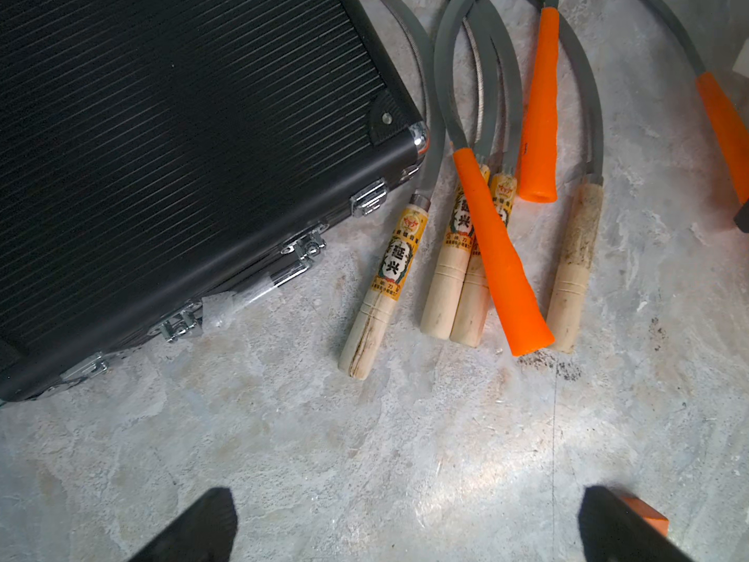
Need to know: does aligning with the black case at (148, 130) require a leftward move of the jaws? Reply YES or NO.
YES

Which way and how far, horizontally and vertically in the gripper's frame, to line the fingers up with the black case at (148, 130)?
In the gripper's own frame, pointing the fingers straight at the black case at (148, 130) calls for a shift of 14.7cm to the left and 7.8cm up.

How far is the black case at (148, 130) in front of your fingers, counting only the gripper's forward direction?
Projected onto the approach axis, the distance from the fingertips to the black case at (148, 130) comes to 15.8cm.

